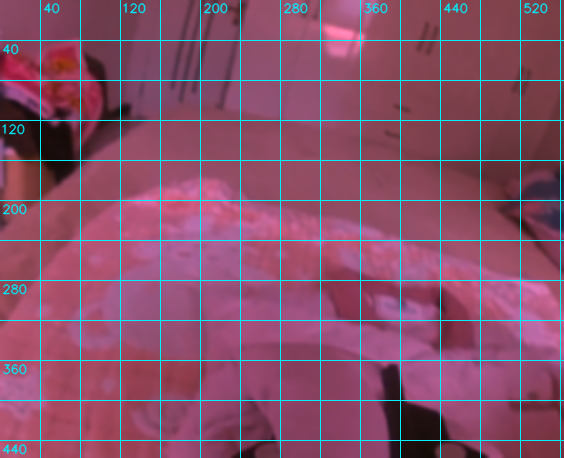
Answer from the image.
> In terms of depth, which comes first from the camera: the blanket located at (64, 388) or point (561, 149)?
the blanket located at (64, 388)
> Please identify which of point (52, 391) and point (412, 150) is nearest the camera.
point (52, 391)
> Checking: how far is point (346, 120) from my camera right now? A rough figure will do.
2.6 m
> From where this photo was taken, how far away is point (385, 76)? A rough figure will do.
2.5 m
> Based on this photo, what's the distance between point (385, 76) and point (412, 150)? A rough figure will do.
0.6 m
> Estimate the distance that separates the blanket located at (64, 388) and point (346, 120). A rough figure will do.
2.6 m
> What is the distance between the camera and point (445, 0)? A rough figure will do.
2.2 m
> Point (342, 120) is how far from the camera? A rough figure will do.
2.6 m
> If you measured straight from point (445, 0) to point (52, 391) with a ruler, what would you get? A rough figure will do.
2.8 m
